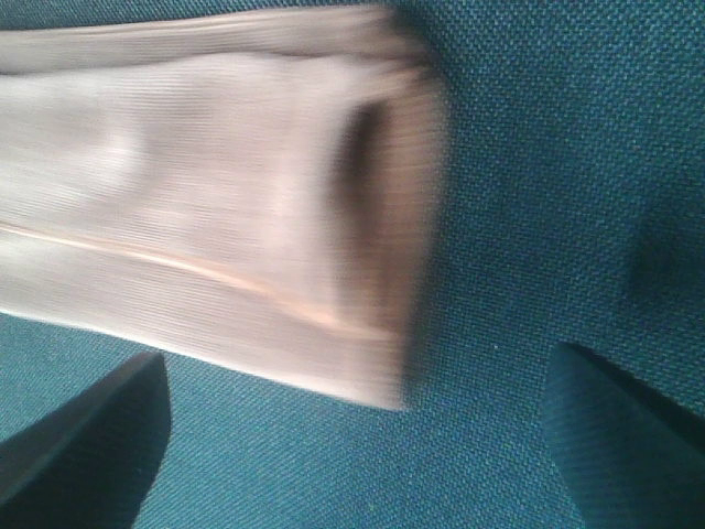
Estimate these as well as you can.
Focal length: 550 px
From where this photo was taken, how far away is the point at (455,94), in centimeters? approx. 17.2 cm
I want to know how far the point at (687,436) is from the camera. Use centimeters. approx. 8.0 cm
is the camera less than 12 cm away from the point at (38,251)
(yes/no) no
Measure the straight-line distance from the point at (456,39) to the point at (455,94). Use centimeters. approx. 1.6 cm
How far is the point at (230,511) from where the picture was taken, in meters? approx. 0.246 m
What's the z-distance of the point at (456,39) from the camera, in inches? approx. 6.7 in
